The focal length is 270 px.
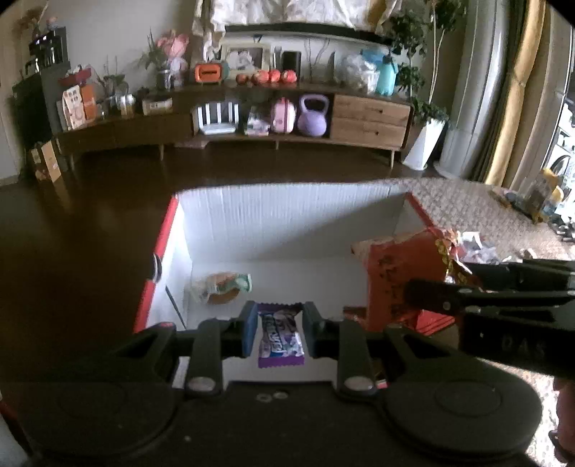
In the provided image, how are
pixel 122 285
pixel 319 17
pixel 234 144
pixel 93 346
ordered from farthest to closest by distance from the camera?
pixel 234 144 → pixel 319 17 → pixel 122 285 → pixel 93 346

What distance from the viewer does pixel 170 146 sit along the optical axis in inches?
70.03

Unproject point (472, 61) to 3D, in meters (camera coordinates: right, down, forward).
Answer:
(1.243, -1.197, 1.096)

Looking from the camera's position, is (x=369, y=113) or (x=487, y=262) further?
(x=369, y=113)

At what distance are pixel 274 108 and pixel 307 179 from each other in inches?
19.27

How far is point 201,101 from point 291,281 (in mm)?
1603

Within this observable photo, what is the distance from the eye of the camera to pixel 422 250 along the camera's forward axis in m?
0.164

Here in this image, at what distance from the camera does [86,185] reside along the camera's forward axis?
1452 millimetres

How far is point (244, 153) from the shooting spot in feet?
5.552

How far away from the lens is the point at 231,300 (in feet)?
0.974

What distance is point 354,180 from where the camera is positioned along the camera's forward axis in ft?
4.986

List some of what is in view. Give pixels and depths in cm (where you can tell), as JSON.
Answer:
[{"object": "open red box", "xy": [288, 219], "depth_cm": 31.6}, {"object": "small purple snack bar", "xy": [279, 338]}, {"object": "low wooden sideboard", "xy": [252, 126], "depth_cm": 152.3}]

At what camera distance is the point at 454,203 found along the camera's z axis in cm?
50.0

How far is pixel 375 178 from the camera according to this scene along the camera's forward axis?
155.3 cm

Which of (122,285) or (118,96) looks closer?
(122,285)

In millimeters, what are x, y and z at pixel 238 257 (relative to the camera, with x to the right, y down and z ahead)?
(-56, 16, 341)

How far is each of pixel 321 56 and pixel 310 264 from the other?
1.750m

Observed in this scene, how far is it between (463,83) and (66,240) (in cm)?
261.5
